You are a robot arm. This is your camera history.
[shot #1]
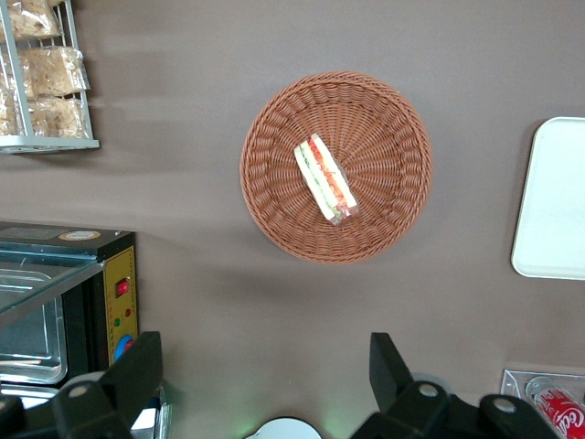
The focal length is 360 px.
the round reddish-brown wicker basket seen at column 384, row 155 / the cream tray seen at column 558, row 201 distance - 12 inches
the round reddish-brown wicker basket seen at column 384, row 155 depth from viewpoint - 23 inches
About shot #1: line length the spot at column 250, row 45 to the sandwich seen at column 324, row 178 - 10 inches
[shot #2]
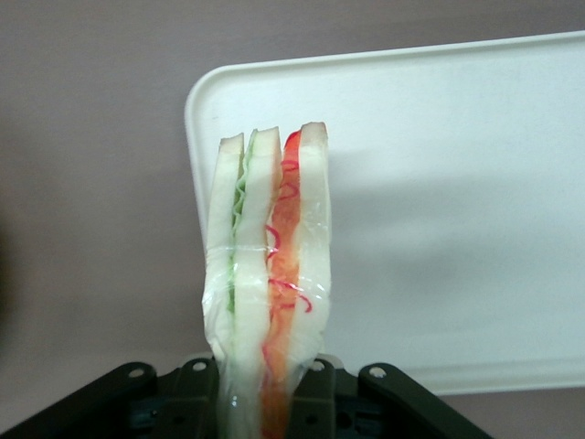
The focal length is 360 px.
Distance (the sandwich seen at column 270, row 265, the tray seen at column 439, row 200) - 7 inches
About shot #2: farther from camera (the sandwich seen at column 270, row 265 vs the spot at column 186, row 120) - The spot at column 186, row 120
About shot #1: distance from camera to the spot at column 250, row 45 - 22 inches
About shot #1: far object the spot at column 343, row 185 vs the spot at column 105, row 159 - The spot at column 105, row 159
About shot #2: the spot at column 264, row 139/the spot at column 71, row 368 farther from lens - The spot at column 71, row 368
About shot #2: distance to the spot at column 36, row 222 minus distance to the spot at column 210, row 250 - 5 inches
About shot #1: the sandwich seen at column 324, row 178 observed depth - 20 inches
